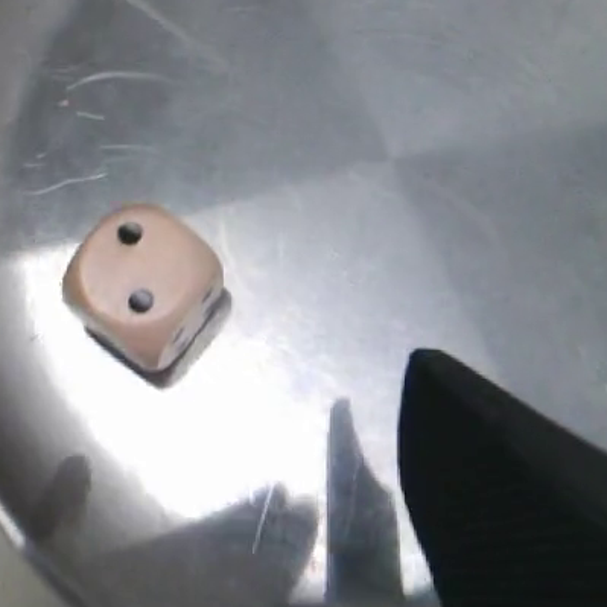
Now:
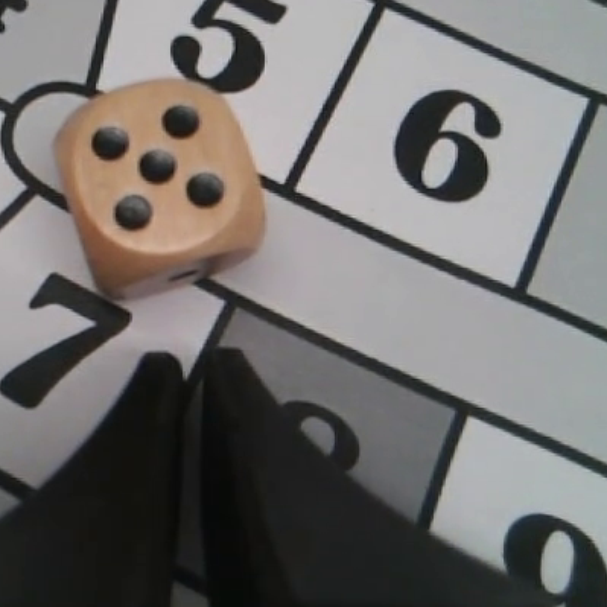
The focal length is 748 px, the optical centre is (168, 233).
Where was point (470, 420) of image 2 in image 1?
out of view
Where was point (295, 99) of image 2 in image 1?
out of view
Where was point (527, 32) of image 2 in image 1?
out of view
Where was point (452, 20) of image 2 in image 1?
out of view
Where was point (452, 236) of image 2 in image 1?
out of view
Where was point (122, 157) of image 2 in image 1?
moved
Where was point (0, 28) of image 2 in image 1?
out of view
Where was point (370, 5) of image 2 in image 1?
out of view
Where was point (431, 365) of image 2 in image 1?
out of view
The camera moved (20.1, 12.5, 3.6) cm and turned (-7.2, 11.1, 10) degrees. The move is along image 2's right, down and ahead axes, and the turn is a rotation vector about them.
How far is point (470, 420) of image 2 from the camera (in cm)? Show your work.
Same point in image 1: out of view, so can't triangulate
Depth by eye ≈ 13.5 cm
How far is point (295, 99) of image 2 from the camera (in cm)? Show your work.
Same point in image 1: out of view, so can't triangulate
Depth by eye ≈ 14.7 cm
